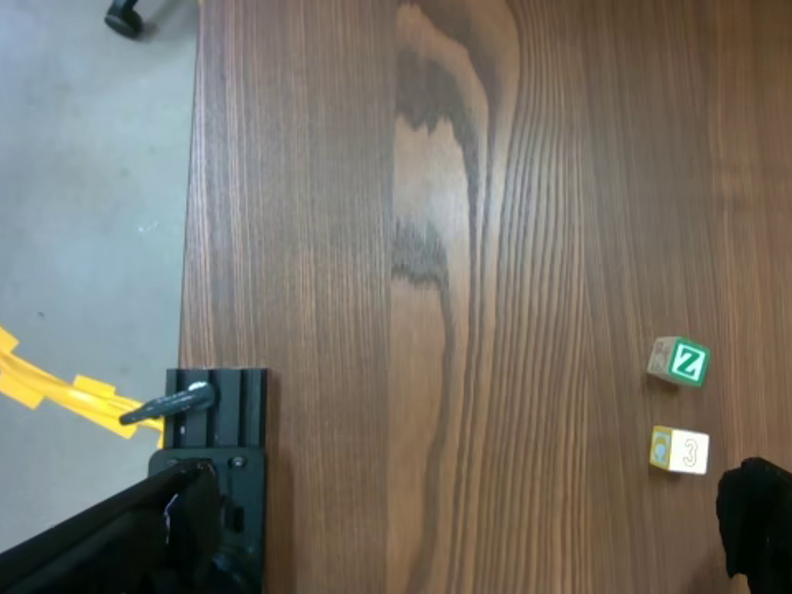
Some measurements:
Input: If the camera rolled a half turn around its lens axis, which side of the image would the pale whitish block near x=680, y=446 be on, right or left?
[1] left [2] right
Output: 1
Input: Which way should the camera turn, left or right, for the pale whitish block near x=680, y=446 to still be visible after whatever is at the centre of the current view has left the frame?
[1] right [2] left
Output: 1
